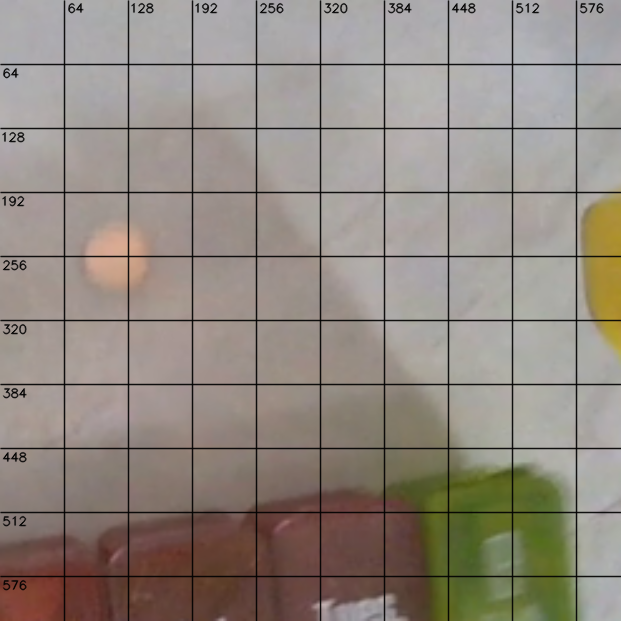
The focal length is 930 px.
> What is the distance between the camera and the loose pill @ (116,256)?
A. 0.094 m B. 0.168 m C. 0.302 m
B
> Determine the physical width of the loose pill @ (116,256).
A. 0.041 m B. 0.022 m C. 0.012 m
C
